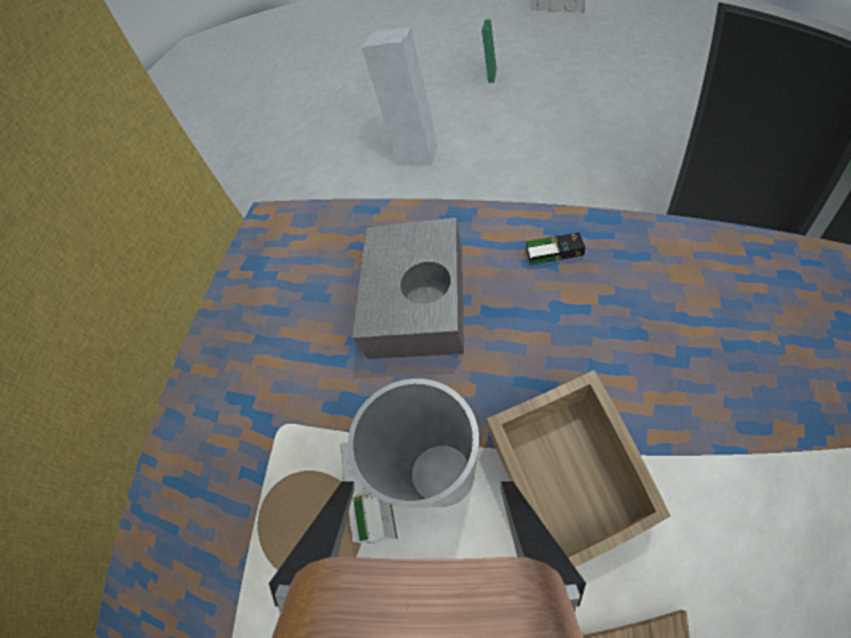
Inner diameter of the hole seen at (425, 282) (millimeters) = 41 millimeters
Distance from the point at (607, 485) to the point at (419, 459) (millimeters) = 139 millimeters
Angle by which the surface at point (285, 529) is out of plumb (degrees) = 90 degrees
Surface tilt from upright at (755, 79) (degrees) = 0 degrees
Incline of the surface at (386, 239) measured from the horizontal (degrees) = 0 degrees
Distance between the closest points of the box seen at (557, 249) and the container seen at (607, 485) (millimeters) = 126 millimeters
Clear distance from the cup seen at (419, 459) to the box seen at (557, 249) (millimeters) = 173 millimeters
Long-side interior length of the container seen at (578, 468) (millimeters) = 99 millimeters
